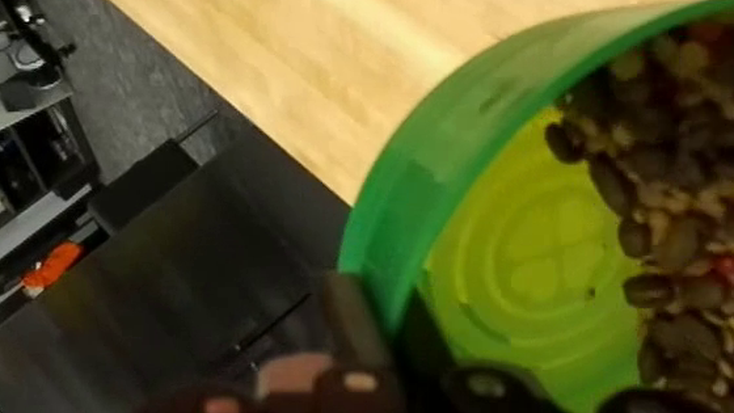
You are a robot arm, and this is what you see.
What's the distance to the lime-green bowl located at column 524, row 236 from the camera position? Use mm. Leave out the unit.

201

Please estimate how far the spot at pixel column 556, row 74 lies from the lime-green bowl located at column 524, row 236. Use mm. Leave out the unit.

58

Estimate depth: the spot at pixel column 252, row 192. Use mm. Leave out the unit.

3179

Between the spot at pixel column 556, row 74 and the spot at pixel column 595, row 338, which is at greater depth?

spot at pixel column 595, row 338

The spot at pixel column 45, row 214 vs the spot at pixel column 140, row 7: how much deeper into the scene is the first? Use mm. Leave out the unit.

4678

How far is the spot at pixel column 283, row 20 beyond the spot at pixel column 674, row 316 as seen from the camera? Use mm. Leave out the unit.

302

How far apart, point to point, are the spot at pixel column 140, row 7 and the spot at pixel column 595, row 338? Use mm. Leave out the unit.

519

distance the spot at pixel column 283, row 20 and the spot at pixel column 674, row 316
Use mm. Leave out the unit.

342

